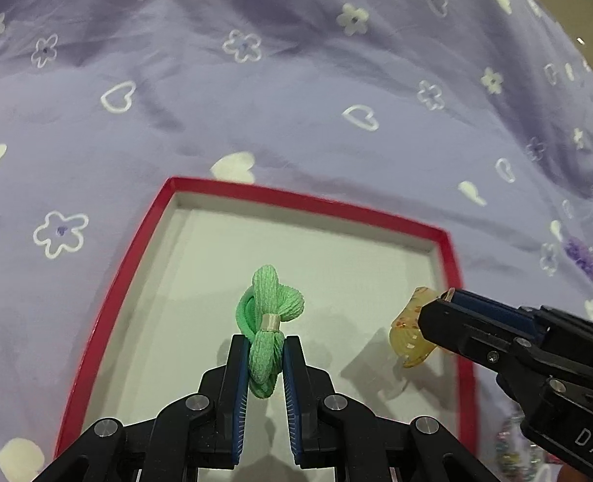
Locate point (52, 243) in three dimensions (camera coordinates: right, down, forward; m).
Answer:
(-0.161, -0.002, 0.153)

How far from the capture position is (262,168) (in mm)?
244

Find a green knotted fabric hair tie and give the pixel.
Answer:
[267, 326]

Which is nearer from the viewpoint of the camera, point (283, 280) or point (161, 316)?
point (161, 316)

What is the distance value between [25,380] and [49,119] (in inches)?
9.44

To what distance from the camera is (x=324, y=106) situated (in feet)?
0.931

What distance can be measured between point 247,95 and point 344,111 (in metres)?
0.098

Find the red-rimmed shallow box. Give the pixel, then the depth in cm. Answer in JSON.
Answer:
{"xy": [454, 265], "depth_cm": 19.8}

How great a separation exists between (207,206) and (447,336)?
0.176 metres

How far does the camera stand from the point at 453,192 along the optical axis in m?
0.277

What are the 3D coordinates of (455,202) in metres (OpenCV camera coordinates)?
(0.159, -0.041, 0.270)

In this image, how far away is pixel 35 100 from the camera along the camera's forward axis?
7.92 inches

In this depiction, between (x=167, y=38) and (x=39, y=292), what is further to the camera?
(x=167, y=38)

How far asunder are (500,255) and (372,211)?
0.159 m

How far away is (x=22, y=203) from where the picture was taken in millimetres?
158

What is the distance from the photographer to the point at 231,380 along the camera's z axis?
8.6 cm

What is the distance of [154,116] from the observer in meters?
0.233

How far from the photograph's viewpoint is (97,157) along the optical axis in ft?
0.656

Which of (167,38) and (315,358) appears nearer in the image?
(315,358)
